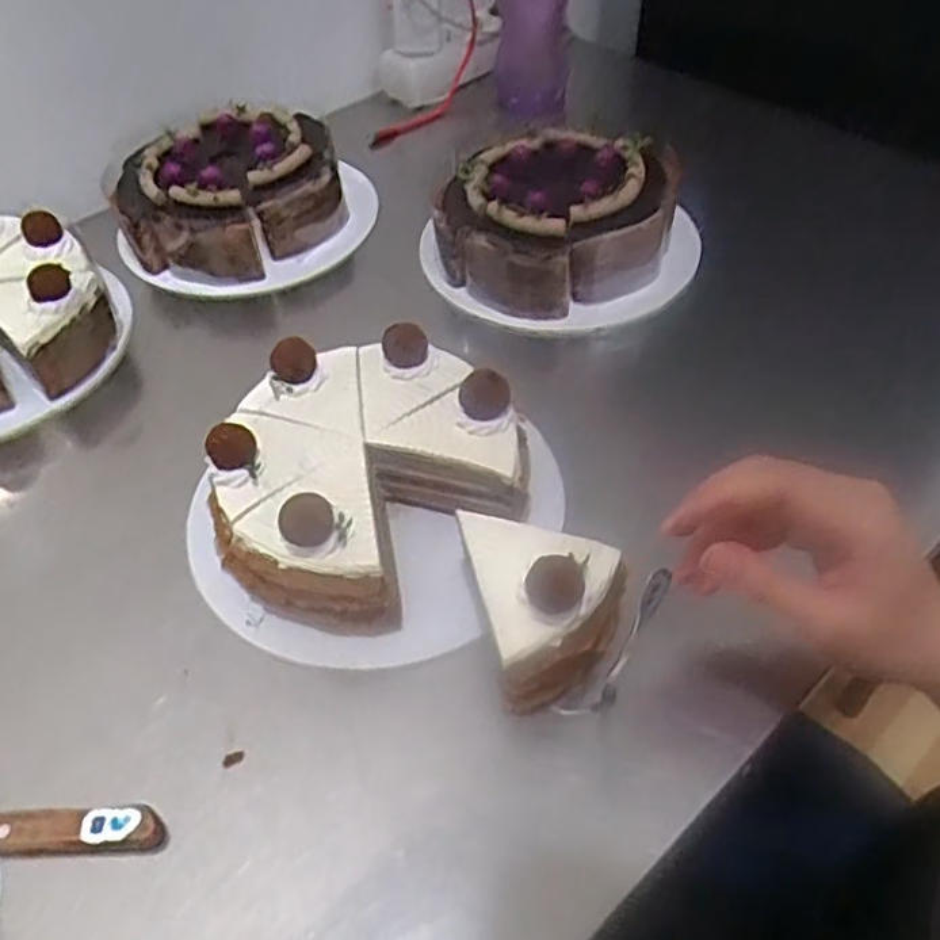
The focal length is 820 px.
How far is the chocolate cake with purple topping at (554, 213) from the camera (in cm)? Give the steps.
Endpoints: (431, 220), (673, 220)
Physical size ≈ 18.4 cm
Size in the image = 673 − 431 = 242 px
Depth = focal length × physical size / size in the image = 820 × 18.4 / 242 = 62.3 cm
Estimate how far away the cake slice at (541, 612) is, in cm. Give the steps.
Endpoints: (522, 522), (522, 714)
Physical size ≈ 9.4 cm
Size in the image = 714 − 522 = 192 px
Depth = focal length × physical size / size in the image = 820 × 9.4 / 192 = 40.1 cm
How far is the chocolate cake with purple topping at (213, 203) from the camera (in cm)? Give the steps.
Endpoints: (109, 197), (344, 197)
Physical size ≈ 18.9 cm
Size in the image = 344 − 109 = 235 px
Depth = focal length × physical size / size in the image = 820 × 18.9 / 235 = 65.9 cm
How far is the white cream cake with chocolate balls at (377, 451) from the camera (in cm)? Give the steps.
Endpoints: (209, 477), (529, 477)
Physical size ≈ 17.9 cm
Size in the image = 529 − 209 = 320 px
Depth = focal length × physical size / size in the image = 820 × 17.9 / 320 = 45.9 cm
